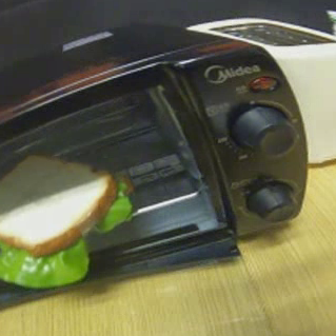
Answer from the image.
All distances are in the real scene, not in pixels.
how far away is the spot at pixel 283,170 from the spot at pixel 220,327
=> 0.133 m
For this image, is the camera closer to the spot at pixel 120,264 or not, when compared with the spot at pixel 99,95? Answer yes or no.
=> No
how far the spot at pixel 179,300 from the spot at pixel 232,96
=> 0.177 m
